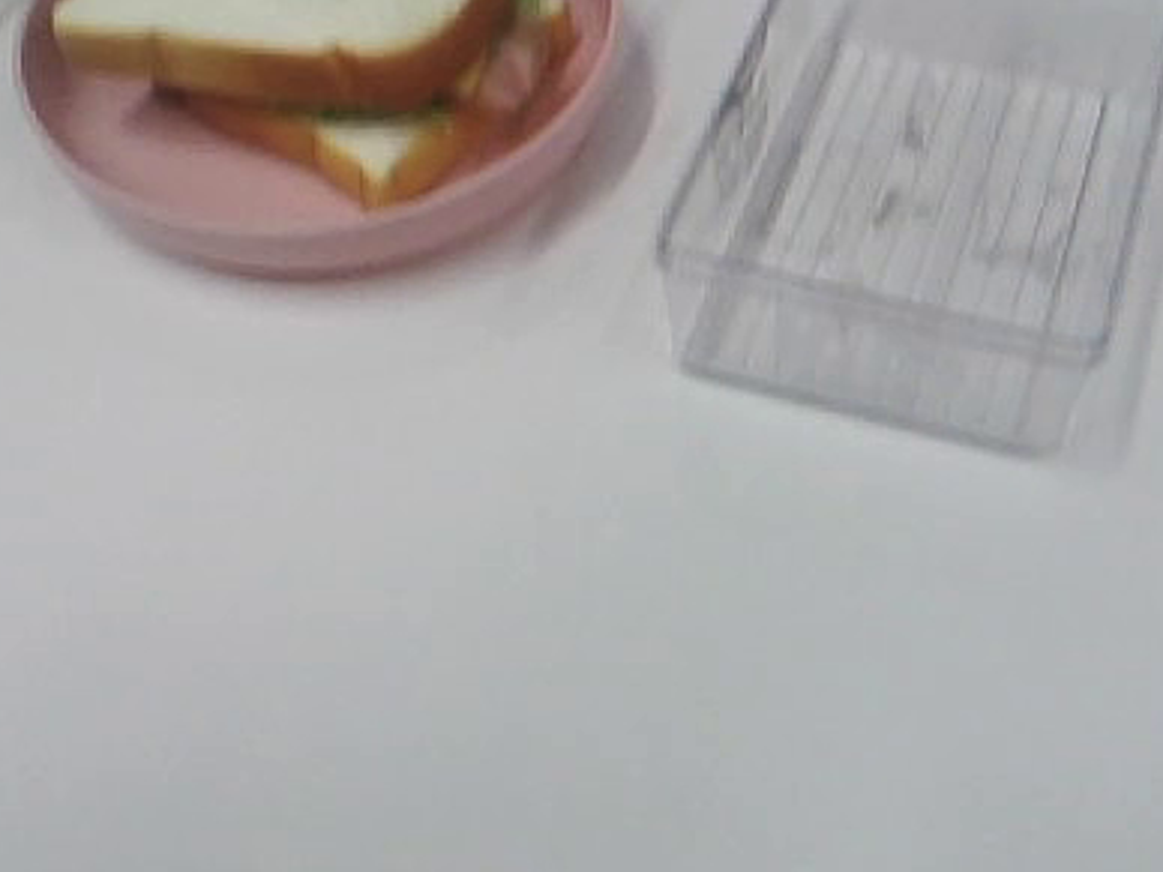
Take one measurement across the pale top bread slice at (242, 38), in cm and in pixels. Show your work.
Physical span ≈ 13.9 cm
Endpoints: (58, 38), (493, 38)
Span in the image = 493 - 58 = 435 px
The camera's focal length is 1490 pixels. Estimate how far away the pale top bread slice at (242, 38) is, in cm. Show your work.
Depth = focal length * physical span / span in the image = 1490 * 13.9 / 435 = 47.6 cm
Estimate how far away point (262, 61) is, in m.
0.472
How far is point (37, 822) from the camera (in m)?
0.382
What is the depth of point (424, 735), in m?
0.397
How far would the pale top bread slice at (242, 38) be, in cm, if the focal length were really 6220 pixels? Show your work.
Depth = focal length * physical span / span in the image = 6220 * 13.9 / 435 = 198.8 cm
